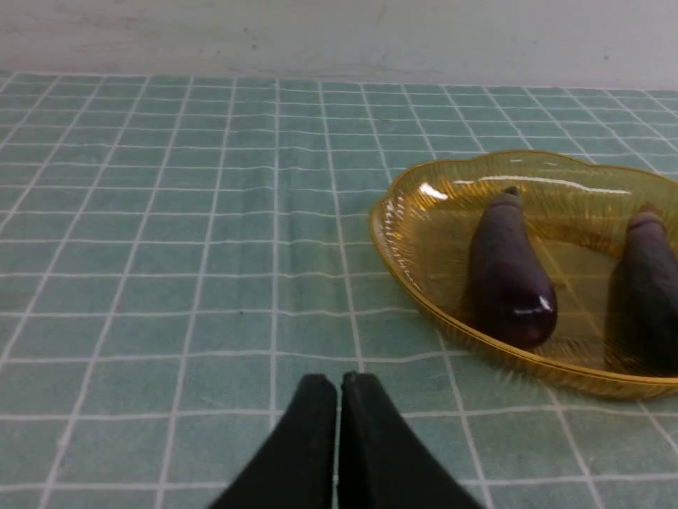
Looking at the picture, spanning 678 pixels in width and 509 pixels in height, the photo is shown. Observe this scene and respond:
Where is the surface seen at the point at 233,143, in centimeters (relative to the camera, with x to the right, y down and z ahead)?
(-9.4, -9.9, 57.0)

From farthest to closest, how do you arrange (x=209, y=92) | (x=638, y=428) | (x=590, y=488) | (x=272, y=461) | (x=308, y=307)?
(x=209, y=92)
(x=308, y=307)
(x=638, y=428)
(x=590, y=488)
(x=272, y=461)

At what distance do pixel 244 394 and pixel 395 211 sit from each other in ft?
0.58

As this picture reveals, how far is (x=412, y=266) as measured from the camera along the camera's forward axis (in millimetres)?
412

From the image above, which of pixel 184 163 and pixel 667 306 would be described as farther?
pixel 184 163

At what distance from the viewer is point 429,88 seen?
28.04 inches

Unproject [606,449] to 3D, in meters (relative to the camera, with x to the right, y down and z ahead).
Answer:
(0.124, 0.091, 0.300)

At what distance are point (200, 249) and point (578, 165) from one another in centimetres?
28.7

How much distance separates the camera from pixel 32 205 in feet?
1.51

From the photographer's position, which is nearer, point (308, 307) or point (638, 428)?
point (638, 428)

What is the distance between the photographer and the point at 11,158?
1.702ft

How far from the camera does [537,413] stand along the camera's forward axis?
0.32 m

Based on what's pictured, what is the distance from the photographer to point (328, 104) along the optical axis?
0.66 metres

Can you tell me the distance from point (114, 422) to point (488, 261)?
21.0 cm

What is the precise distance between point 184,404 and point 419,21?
53.5 cm

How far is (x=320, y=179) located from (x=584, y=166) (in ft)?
0.66

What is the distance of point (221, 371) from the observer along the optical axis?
328 mm

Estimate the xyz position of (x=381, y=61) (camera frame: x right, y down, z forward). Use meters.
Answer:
(0.047, -0.218, 0.723)

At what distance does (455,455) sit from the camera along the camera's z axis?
292 millimetres

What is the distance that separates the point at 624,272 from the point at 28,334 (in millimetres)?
343

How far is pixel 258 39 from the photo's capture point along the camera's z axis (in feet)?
2.29

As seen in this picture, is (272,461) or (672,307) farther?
(672,307)

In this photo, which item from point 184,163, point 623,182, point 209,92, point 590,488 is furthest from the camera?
point 209,92
